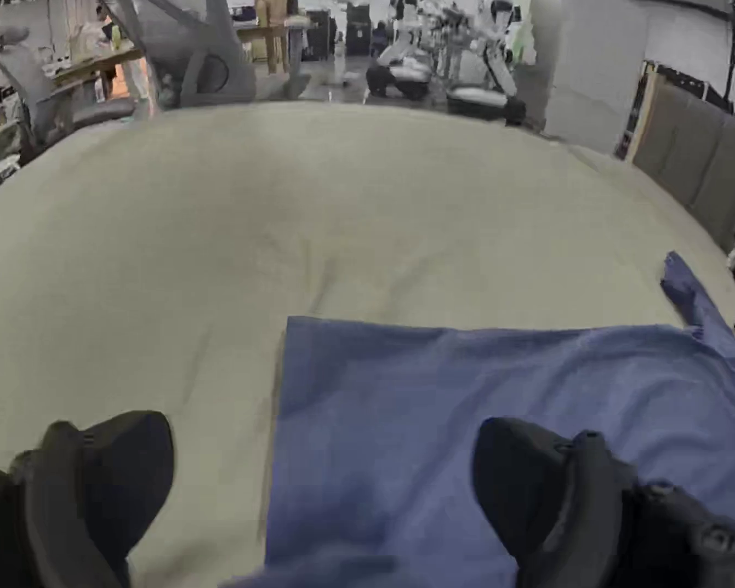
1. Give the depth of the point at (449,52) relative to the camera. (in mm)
around 2836 millimeters
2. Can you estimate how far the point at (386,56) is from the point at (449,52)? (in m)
around 0.77 meters
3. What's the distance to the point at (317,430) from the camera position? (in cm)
around 17 centimeters
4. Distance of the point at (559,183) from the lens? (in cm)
around 50 centimeters
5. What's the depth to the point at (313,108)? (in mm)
around 691 millimeters
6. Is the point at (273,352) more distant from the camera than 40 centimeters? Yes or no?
no
